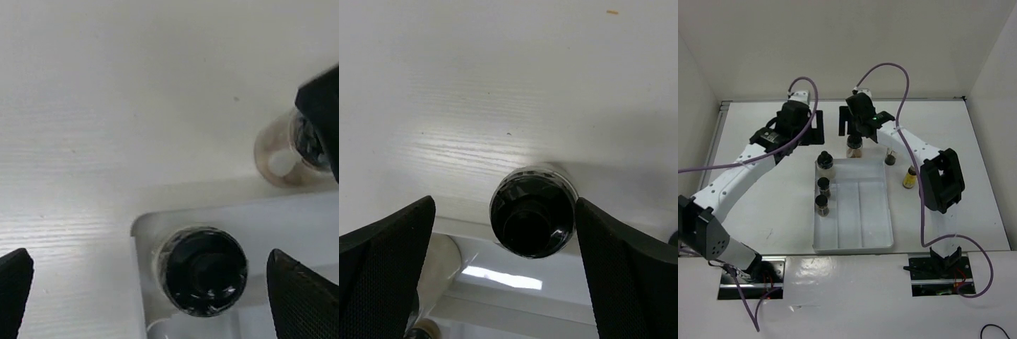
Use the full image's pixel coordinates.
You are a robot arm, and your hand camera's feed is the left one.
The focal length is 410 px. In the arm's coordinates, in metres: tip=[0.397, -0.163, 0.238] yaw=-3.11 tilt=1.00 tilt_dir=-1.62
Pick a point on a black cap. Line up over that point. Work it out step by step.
Black cap: at (205, 270)
Going straight down, the gripper lands at: (128, 254)
Offset right in the image ~ 0.039 m
Offset up in the image ~ -0.008 m
Image right, in the arm's axes = (cos(yaw), sin(yaw)) = (cos(-3.11), sin(-3.11)) = (-1.000, -0.032)
Image up, in the arm's axes = (-sin(yaw), cos(yaw)) = (0.032, -1.000)
Move = offset right * image right + offset up * image up = 0.039 * (-1.000, -0.032) + (-0.008) * (0.032, -1.000) = (-0.039, 0.007) m
Goal = tip + move = (0.397, -0.163) + (-0.039, 0.007) = (0.358, -0.156) m
Length of the move = sqrt((-0.039)**2 + 0.007**2) = 0.040 m
Lined up already (within 0.02 m)? 0.040 >= 0.02, so no
